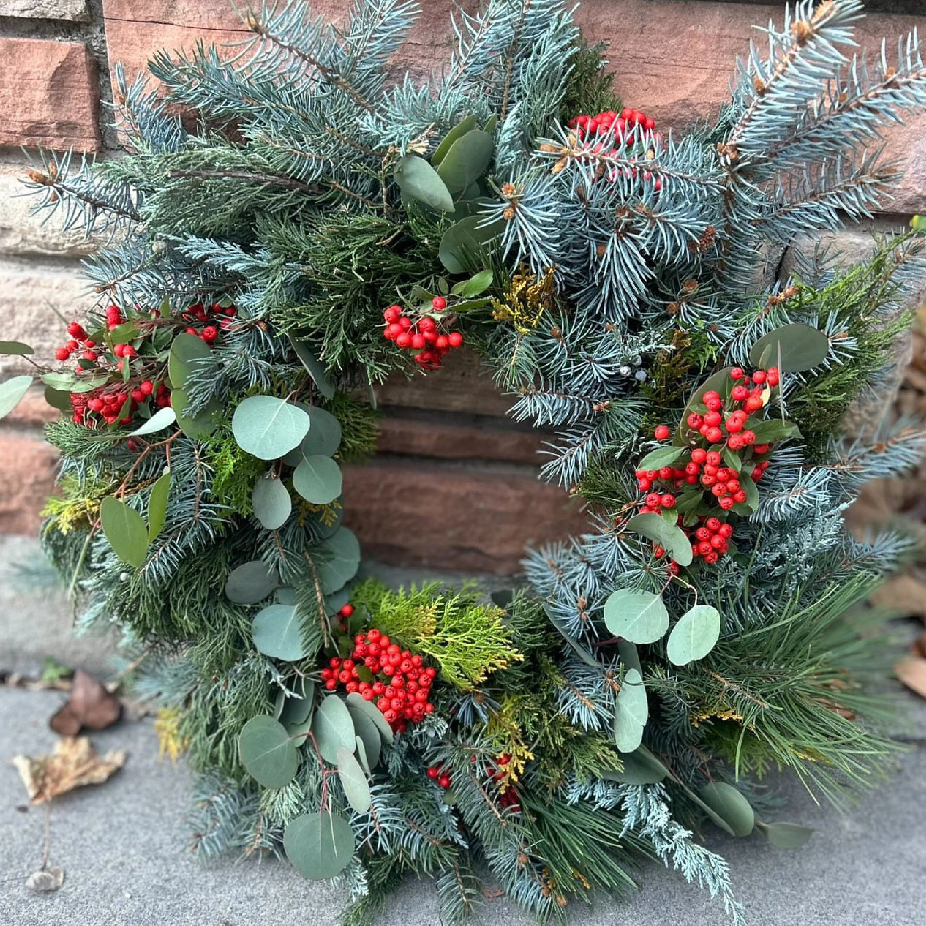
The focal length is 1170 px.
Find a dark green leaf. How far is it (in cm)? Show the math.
Position in the image: (791, 348)
Endpoints: (749, 354), (829, 344)
Size in the image = √((829 − 749)² + (354 − 344)²) = 81 px
Actual size ≈ 4.9 cm
Distance = focal length × actual size / size in the image = 1170 × 4.9 / 81 = 70.8 cm
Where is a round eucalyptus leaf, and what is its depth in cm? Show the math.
Position in the image: (630, 712)
Endpoints: (626, 752), (634, 668)
Size in the image = √((634 − 626)² + (752 − 668)²) = 84 px
Actual size ≈ 5.4 cm
Distance = focal length × actual size / size in the image = 1170 × 5.4 / 84 = 75.2 cm
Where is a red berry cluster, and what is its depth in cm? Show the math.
Position in the image: (712, 461)
Endpoints: (669, 565), (756, 370)
Size in the image = √((756 − 669)² + (565 − 370)²) = 214 px
Actual size ≈ 12.9 cm
Distance = focal length × actual size / size in the image = 1170 × 12.9 / 214 = 70.5 cm
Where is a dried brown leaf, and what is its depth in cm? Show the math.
Position in the image: (66, 769)
Endpoints: (22, 779), (125, 755)
Size in the image = √((125 − 22)² + (779 − 755)²) = 106 px
Actual size ≈ 8.1 cm
Distance = focal length × actual size / size in the image = 1170 × 8.1 / 106 = 89.4 cm
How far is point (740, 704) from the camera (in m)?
0.74
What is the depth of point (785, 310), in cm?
73.5
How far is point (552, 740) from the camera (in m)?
0.77
